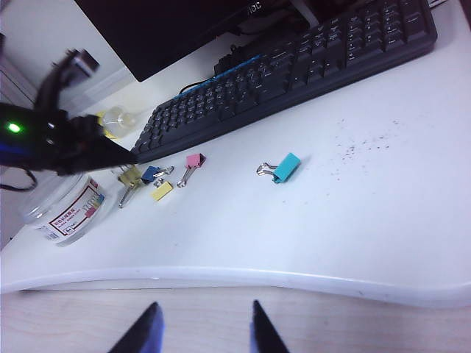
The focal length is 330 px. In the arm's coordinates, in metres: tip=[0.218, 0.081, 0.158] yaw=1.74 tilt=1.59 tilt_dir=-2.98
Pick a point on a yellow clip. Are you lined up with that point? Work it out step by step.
Yellow clip: at (165, 187)
Spot straight below the gripper: below the image
Offset right in the image ≈ -0.145 m
Offset up in the image ≈ 0.276 m
Image right, in the arm's axes = (cos(yaw), sin(yaw)) = (cos(1.74), sin(1.74)) = (-0.168, 0.986)
Image up, in the arm's axes = (-sin(yaw), cos(yaw)) = (-0.986, -0.168)
Move = offset right * image right + offset up * image up = -0.145 * (-0.168, 0.986) + 0.276 * (-0.986, -0.168) = (-0.248, -0.189) m
New position = tip + move = (0.218, 0.081) + (-0.248, -0.189) = (-0.030, -0.108) m
Distance to move = sqrt((-0.248)^2 + (-0.189)^2) = 0.312 m
Lined up (within 0.02 m)? 0.312 >= 0.02, so no
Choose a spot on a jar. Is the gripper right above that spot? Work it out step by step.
Jar: at (64, 205)
Spot straight below the gripper: below the image
Offset right in the image ≈ -0.276 m
Offset up in the image ≈ 0.283 m
Image right, in the arm's axes = (cos(yaw), sin(yaw)) = (cos(1.74), sin(1.74)) = (-0.168, 0.986)
Image up, in the arm's axes = (-sin(yaw), cos(yaw)) = (-0.986, -0.168)
Move = offset right * image right + offset up * image up = -0.276 * (-0.168, 0.986) + 0.283 * (-0.986, -0.168) = (-0.233, -0.320) m
New position = tip + move = (0.218, 0.081) + (-0.233, -0.320) = (-0.015, -0.239) m
Distance to move = sqrt((-0.233)^2 + (-0.320)^2) = 0.396 m
Lined up (within 0.02 m)? 0.396 >= 0.02, so no
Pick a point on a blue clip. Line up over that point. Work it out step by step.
Blue clip: at (282, 172)
Spot straight below the gripper: below the image
Offset right in the image ≈ 0.004 m
Offset up in the image ≈ 0.183 m
Image right, in the arm's axes = (cos(yaw), sin(yaw)) = (cos(1.74), sin(1.74)) = (-0.168, 0.986)
Image up, in the arm's axes = (-sin(yaw), cos(yaw)) = (-0.986, -0.168)
Move = offset right * image right + offset up * image up = 0.004 * (-0.168, 0.986) + 0.183 * (-0.986, -0.168) = (-0.181, -0.027) m
New position = tip + move = (0.218, 0.081) + (-0.181, -0.027) = (0.037, 0.054) m
Distance to move = sqrt((-0.181)^2 + (-0.027)^2) = 0.183 m
Lined up already (within 0.02 m)? 0.183 >= 0.02, so no
